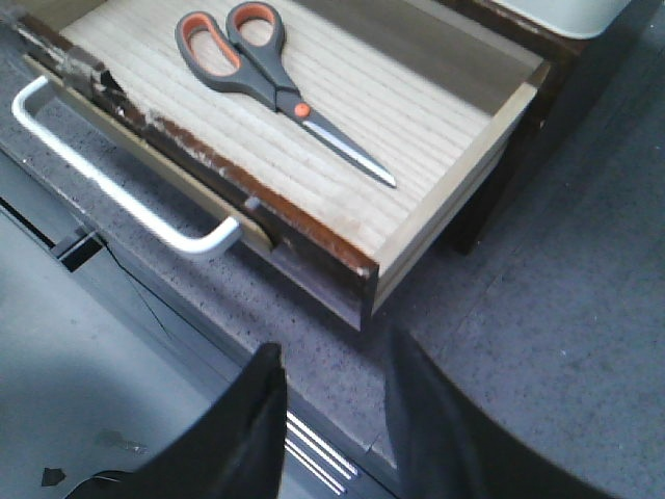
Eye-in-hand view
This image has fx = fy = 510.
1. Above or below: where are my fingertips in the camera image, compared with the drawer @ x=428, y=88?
In the camera image, the fingertips are below the drawer @ x=428, y=88.
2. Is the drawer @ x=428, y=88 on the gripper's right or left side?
I'd say right.
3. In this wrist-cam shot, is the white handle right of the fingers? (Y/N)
N
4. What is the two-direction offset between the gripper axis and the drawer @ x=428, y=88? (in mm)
It's 61mm to the right and 44mm up in the gripper's frame.
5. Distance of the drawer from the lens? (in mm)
I'd estimate 342mm.
